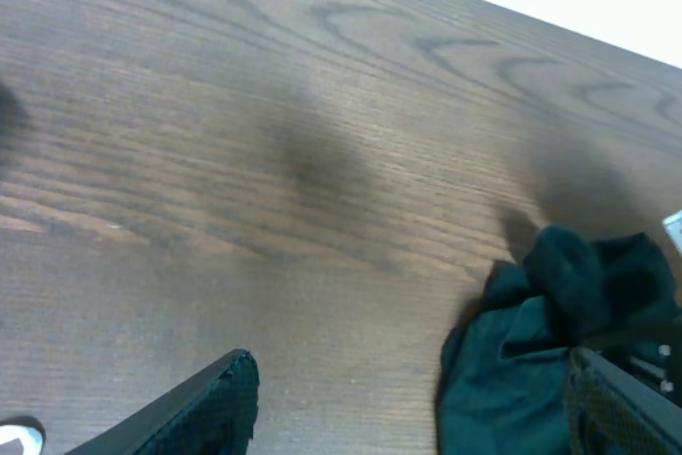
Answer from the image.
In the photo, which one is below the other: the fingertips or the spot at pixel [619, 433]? the spot at pixel [619, 433]
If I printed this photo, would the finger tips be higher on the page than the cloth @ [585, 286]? no
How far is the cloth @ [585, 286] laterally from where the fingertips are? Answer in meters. right: 0.147
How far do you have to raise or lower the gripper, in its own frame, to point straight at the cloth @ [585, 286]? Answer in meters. down: 0.127
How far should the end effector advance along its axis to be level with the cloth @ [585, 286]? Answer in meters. 0.214
